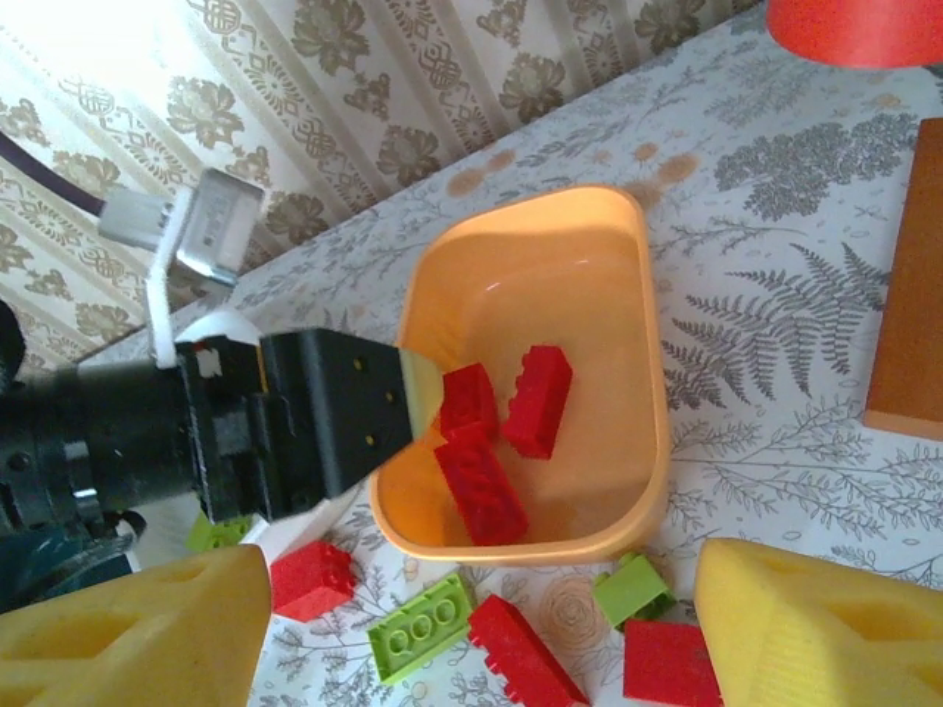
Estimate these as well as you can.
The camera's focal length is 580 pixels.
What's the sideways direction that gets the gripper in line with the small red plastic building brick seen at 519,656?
Right

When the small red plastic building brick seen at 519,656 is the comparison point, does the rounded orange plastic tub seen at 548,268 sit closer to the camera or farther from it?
Farther

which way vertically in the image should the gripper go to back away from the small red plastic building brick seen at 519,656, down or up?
Up

